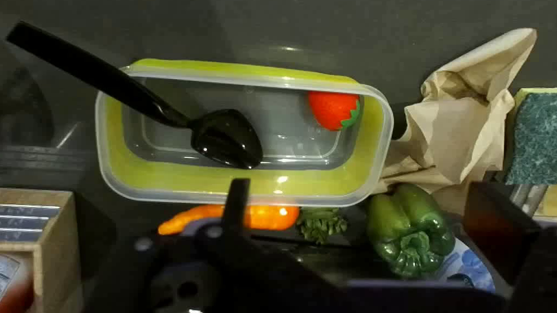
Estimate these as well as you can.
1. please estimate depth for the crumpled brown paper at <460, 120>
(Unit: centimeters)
36.9 centimeters.
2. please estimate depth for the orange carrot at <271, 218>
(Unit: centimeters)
39.6 centimeters.
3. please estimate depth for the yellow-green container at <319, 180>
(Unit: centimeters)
39.5 centimeters.
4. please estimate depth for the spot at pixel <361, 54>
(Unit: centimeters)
37.5 centimeters.
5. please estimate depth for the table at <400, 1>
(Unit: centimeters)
35.7 centimeters.
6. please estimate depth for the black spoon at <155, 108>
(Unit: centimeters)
30.3 centimeters.
